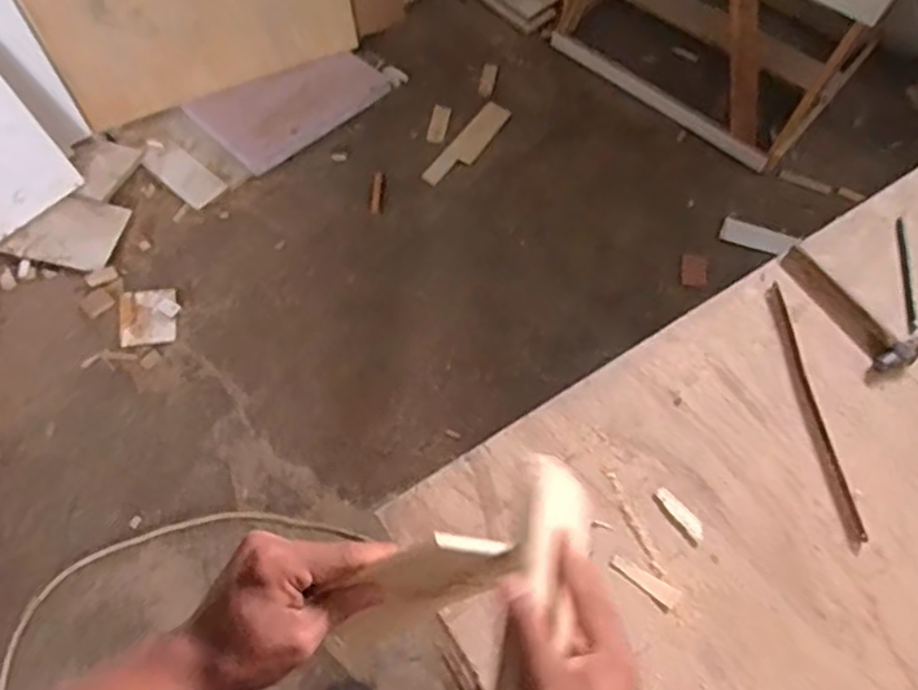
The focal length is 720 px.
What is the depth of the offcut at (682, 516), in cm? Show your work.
Edges: (656, 489), (704, 540)
Physical size ≈ 7.1 cm
Size in the image = √((704 - 656)² + (540 - 489)²) = 70 px
Depth = focal length × physical size / size in the image = 720 × 7.1 / 70 = 73.0 cm
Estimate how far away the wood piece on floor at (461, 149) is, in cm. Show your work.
Edges: (503, 107), (431, 186)
Physical size ≈ 28.3 cm
Size in the image = √((503 - 431)² + (186 - 107)²) = 107 px
Depth = focal length × physical size / size in the image = 720 × 28.3 / 107 = 190.4 cm
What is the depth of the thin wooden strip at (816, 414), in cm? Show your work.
Edges: (769, 288), (859, 544)
Physical size ≈ 30.1 cm
Size in the image = √((859 - 769)² + (544 - 288)²) = 271 px
Depth = focal length × physical size / size in the image = 720 × 30.1 / 271 = 80.0 cm
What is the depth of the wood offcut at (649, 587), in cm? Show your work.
Edges: (612, 557), (677, 605)
Physical size ≈ 7.9 cm
Size in the image = √((677 - 612)² + (605 - 557)²) = 81 px
Depth = focal length × physical size / size in the image = 720 × 7.9 / 81 = 70.2 cm
